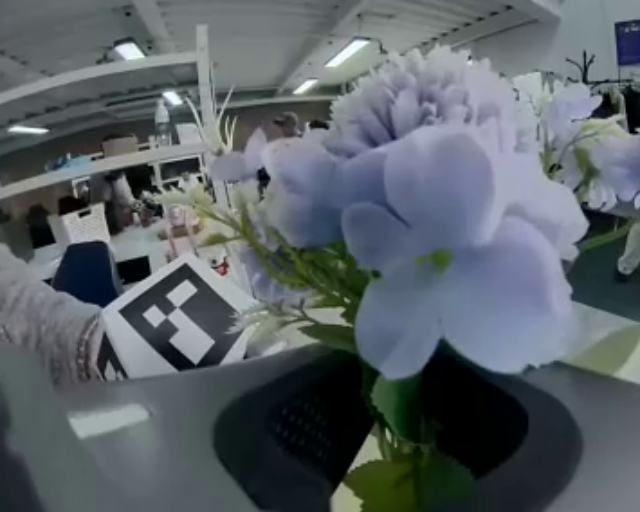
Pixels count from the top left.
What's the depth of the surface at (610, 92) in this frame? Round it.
~1.2 m
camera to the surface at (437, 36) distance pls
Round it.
~2.9 m
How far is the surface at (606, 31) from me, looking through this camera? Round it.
~1.0 m
